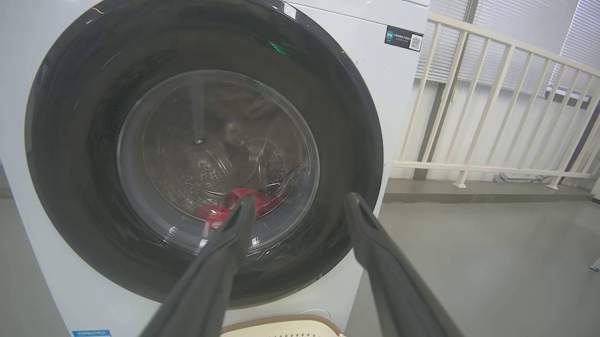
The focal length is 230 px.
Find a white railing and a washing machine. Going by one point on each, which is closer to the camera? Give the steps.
White railing: at (519, 136), depth ≈ 157.8 cm
Washing machine: at (182, 136), depth ≈ 37.6 cm
Compare the depths: 37.6 < 157.8
Closer: washing machine
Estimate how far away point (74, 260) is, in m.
0.344
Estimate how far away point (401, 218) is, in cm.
118.9
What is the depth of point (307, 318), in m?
0.472
